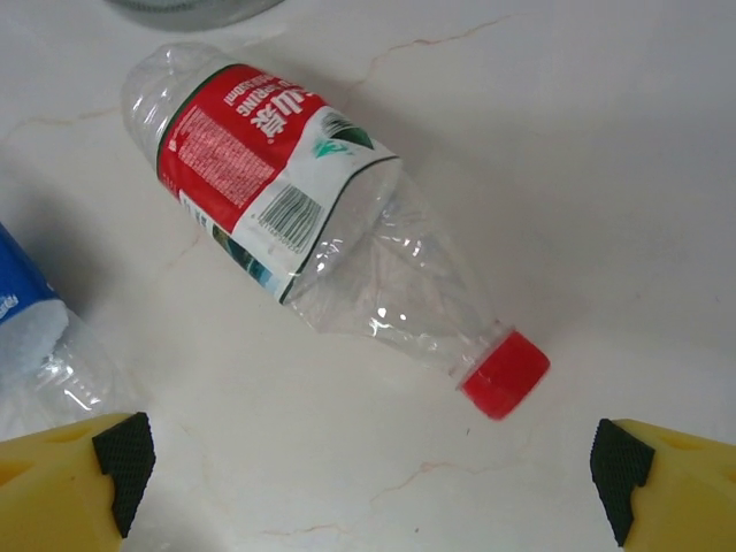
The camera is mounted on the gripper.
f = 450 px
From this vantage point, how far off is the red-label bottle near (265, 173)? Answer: In camera coordinates, the red-label bottle near (265, 173) has a depth of 195mm.
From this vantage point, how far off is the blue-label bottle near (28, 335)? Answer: In camera coordinates, the blue-label bottle near (28, 335) has a depth of 214mm.
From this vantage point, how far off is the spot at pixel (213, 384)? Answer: In camera coordinates, the spot at pixel (213, 384) has a depth of 225mm.
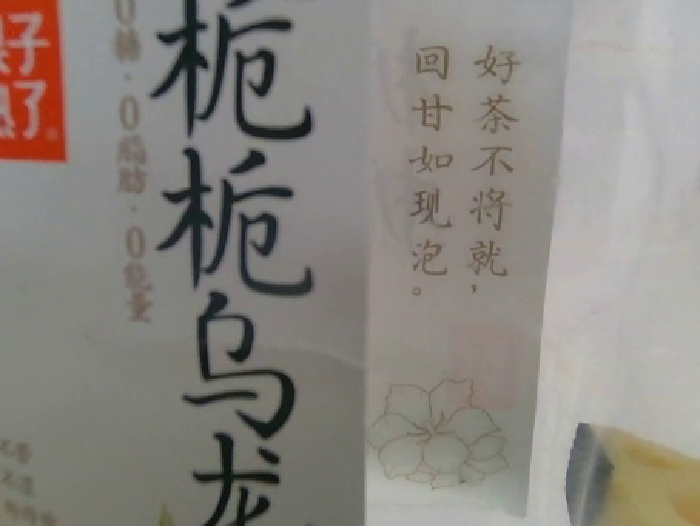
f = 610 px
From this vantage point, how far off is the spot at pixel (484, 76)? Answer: In camera coordinates, the spot at pixel (484, 76) has a depth of 194mm.
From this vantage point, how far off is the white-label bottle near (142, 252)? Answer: In camera coordinates, the white-label bottle near (142, 252) has a depth of 51mm.
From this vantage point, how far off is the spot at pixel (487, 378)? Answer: In camera coordinates, the spot at pixel (487, 378) has a depth of 195mm.
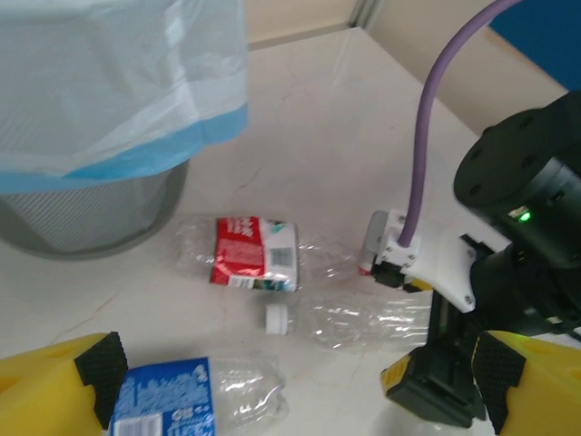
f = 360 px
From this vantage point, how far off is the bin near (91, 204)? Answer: In camera coordinates, the bin near (91, 204) has a depth of 304mm.
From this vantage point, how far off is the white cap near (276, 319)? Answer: In camera coordinates, the white cap near (276, 319) has a depth of 347mm.
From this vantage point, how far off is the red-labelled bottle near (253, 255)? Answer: In camera coordinates, the red-labelled bottle near (253, 255) has a depth of 365mm.
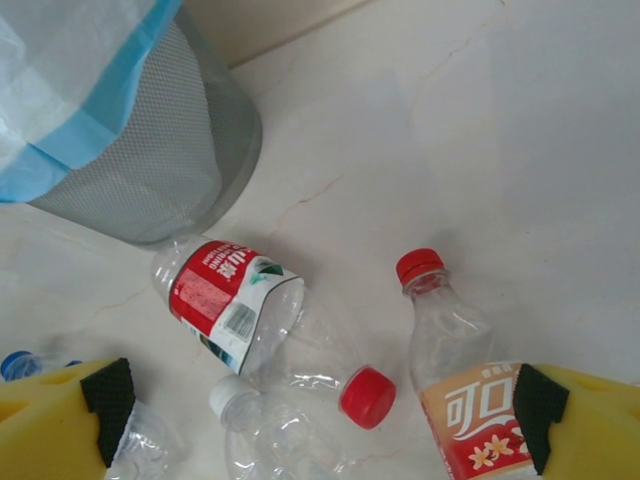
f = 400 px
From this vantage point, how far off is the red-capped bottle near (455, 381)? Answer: In camera coordinates, the red-capped bottle near (455, 381) has a depth of 196mm.
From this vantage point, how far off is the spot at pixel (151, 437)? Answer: In camera coordinates, the spot at pixel (151, 437) has a depth of 320mm.
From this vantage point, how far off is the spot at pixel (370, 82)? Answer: In camera coordinates, the spot at pixel (370, 82) has a depth of 383mm.
